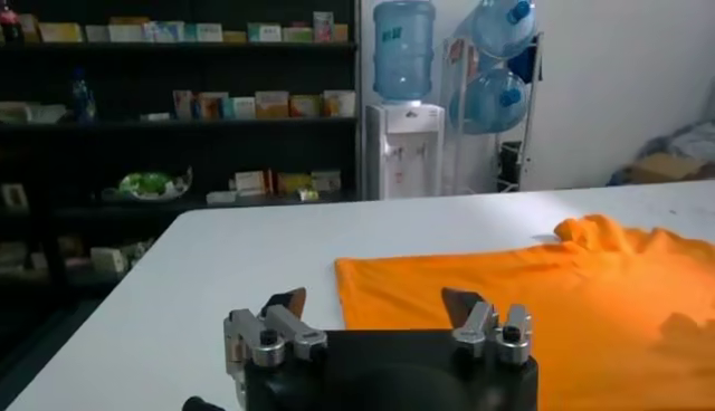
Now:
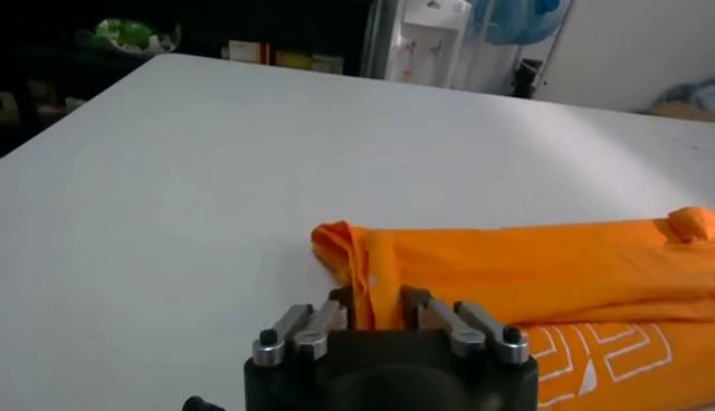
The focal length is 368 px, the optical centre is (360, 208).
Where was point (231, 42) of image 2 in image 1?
[237, 175]
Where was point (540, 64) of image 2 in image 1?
[519, 144]
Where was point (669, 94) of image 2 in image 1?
[648, 148]
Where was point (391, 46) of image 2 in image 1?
[380, 155]
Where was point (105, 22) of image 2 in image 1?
[127, 178]
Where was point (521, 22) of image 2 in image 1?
[491, 115]
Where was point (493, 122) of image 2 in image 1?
[480, 222]
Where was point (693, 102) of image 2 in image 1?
[672, 151]
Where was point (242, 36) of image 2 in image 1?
[246, 167]
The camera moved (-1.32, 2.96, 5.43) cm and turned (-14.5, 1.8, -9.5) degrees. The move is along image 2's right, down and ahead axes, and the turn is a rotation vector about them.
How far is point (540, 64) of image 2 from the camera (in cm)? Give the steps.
Same point in image 1: (519, 144)
Lens distortion: small
Without the rotation = (519, 144) rotated by (14.5, -1.8, 9.5) degrees = (533, 72)
Parallax in y = 72 − 64 = 8 px, too small to triangulate
Depth by eye ≈ 182.8 cm
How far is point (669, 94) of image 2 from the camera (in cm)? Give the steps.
Same point in image 1: (648, 148)
Lens distortion: small
Without the rotation = (648, 148) rotated by (14.5, -1.8, 9.5) degrees = (660, 101)
Parallax in x = 660 − 669 = -9 px, too small to triangulate
Depth by eye ≈ 213.4 cm
